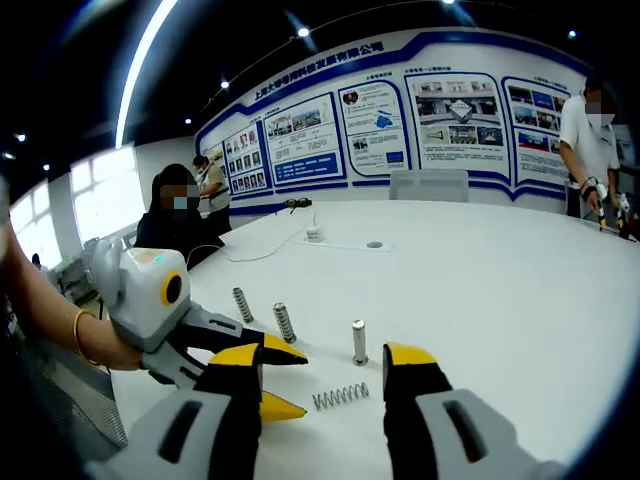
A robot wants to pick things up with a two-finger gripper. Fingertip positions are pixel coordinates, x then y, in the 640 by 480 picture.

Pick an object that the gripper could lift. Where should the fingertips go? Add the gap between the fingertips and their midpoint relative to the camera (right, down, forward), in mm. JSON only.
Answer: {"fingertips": [[345, 352], [372, 337]], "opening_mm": 34, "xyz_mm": [36, 98, 194]}

